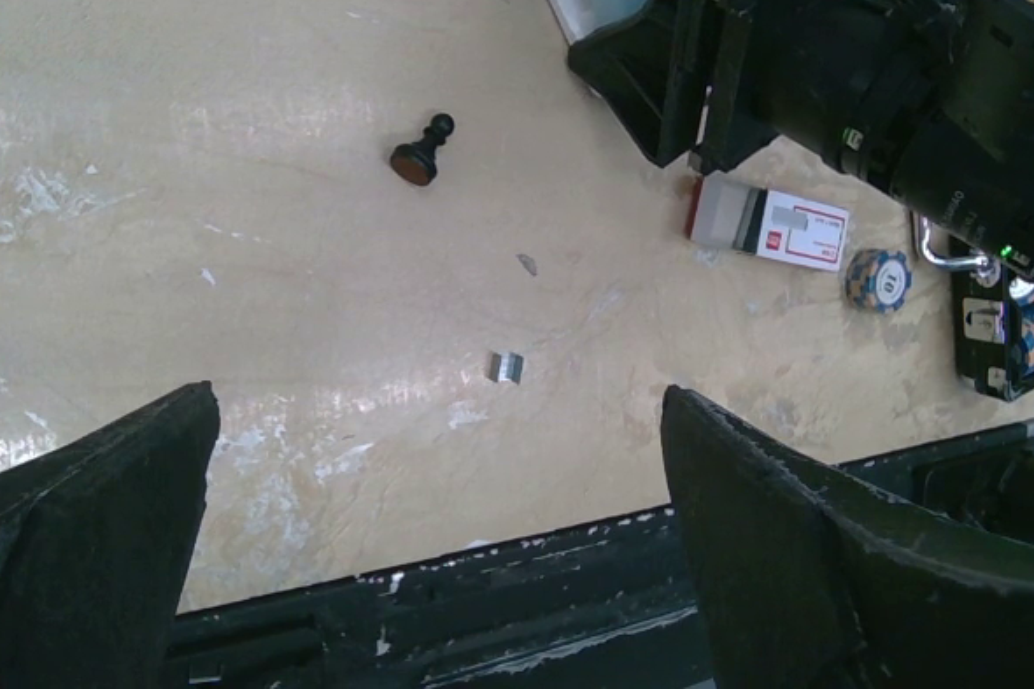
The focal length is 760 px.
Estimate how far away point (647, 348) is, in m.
0.404
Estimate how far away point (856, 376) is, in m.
0.480
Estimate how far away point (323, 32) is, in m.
0.312
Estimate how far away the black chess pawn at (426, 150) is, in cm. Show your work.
Real span ≈ 3.2 cm
Opposite edges: (402, 175), (453, 125)
Apparent span = √((453 − 402)² + (175 − 125)²) = 71 px
Distance from the camera = focal length × real span / apparent span = 760 × 3.2 / 71 = 34.3 cm
